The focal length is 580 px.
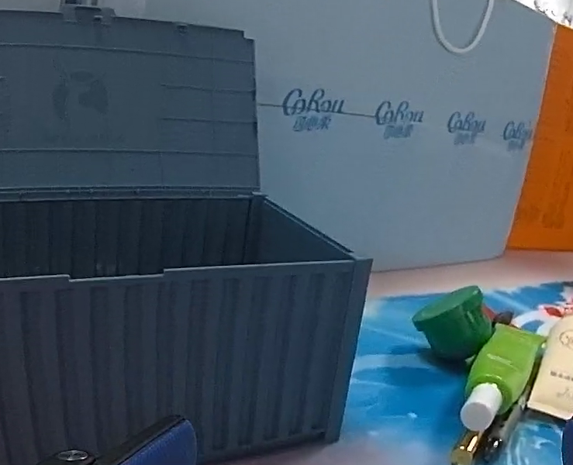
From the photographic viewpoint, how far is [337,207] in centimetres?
45.7

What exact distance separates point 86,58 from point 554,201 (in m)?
0.573

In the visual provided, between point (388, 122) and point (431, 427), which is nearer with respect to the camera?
point (431, 427)

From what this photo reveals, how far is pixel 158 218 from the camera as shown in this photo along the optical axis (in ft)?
0.977

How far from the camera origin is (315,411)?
24.8 centimetres

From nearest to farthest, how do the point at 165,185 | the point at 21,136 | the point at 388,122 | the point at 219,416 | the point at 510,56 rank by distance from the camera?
the point at 219,416 → the point at 21,136 → the point at 165,185 → the point at 388,122 → the point at 510,56

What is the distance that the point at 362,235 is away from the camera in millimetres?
482

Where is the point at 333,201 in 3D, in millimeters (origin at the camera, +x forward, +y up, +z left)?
(452, 25, -36)

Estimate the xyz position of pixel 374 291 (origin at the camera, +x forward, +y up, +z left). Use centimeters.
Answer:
(45.9, -4.7, -7.0)

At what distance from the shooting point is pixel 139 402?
208 millimetres

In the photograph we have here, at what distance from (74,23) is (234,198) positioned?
132mm

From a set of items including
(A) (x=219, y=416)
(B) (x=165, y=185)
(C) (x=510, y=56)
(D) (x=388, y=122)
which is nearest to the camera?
(A) (x=219, y=416)

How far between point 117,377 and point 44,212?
10.9cm

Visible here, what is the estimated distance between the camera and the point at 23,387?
18.4cm

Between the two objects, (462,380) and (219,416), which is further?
(462,380)

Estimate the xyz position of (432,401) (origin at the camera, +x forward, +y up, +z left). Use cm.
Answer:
(30.3, -9.4, -7.9)

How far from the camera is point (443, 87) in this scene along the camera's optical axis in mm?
477

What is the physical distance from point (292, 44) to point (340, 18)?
4.4 cm

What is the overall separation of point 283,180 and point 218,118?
111mm

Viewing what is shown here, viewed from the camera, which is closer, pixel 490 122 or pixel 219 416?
pixel 219 416

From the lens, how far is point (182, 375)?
0.212m

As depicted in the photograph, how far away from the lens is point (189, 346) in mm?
210

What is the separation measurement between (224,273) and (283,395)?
0.213 feet
